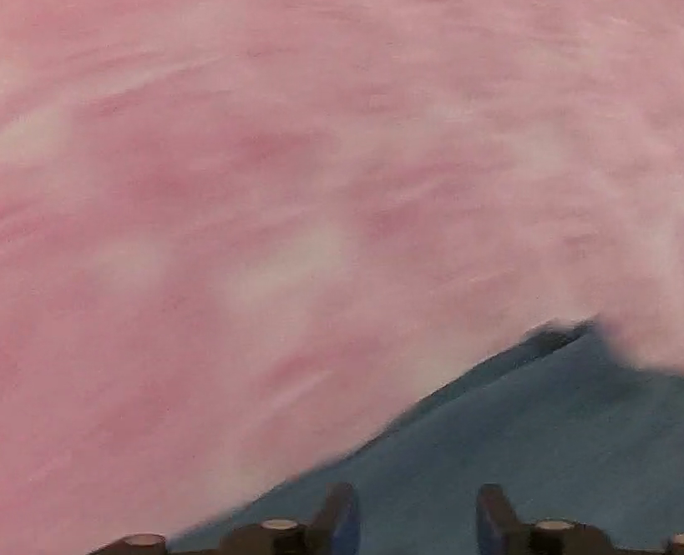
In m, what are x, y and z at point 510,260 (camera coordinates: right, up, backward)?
(0.089, 0.010, -0.326)

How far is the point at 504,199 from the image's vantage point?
1.122 ft

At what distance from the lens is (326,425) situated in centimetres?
24.4

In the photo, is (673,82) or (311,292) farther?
(673,82)

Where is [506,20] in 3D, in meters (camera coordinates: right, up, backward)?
(0.114, 0.190, -0.418)

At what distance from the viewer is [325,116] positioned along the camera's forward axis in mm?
309

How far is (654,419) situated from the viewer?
0.283m

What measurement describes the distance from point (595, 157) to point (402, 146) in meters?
0.163

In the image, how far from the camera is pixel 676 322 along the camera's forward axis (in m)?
0.377

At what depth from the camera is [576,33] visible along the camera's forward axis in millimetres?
461

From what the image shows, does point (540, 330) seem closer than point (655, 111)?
Yes

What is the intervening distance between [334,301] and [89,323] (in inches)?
4.09

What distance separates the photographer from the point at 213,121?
280 mm

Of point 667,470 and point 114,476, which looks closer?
point 114,476

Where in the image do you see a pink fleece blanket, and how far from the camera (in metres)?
(183, 149), 0.267 metres

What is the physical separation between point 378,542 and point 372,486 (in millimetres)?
21

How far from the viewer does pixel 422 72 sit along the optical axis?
1.161 feet

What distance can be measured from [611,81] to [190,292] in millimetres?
386
